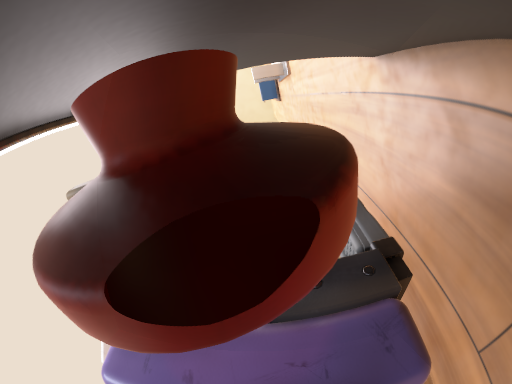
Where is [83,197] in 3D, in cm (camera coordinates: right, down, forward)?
(-3.2, 0.1, 2.8)

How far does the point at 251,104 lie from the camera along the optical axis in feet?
9.388

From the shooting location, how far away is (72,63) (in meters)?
0.036

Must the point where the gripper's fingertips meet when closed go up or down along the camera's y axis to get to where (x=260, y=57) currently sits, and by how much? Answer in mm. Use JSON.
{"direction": "up", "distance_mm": 110}

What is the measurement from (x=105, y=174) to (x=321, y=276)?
0.041m

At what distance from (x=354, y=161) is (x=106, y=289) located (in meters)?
0.051

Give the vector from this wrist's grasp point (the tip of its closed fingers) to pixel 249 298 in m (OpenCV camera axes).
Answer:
(-0.004, 0.004, -0.127)

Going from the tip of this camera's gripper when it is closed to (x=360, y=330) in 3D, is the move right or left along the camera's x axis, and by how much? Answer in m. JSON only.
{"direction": "right", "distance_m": 0.022}

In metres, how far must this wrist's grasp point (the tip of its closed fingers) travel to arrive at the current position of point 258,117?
3.022

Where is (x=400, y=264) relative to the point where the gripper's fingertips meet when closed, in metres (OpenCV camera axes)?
(0.053, 0.017, -0.092)

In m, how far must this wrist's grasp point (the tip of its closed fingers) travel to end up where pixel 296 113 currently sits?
0.655

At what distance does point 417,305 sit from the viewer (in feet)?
0.446

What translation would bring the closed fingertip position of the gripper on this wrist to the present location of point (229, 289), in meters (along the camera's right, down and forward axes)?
(-0.008, 0.004, -0.125)

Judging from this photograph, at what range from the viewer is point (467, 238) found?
81mm

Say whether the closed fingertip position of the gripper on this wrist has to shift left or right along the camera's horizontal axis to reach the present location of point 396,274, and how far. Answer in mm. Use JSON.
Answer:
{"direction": "right", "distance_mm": 48}

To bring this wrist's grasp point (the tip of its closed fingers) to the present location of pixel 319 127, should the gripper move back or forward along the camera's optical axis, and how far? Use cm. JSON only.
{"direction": "back", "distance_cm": 10.7}

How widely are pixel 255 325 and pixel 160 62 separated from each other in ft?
0.120

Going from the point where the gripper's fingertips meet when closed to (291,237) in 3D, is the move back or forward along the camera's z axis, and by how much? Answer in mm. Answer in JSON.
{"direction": "back", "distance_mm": 117}

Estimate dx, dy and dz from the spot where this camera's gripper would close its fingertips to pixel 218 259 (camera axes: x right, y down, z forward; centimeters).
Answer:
(-1.0, 0.1, -11.9)

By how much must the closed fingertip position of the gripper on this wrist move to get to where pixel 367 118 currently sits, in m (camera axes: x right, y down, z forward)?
(0.132, -0.100, 0.056)
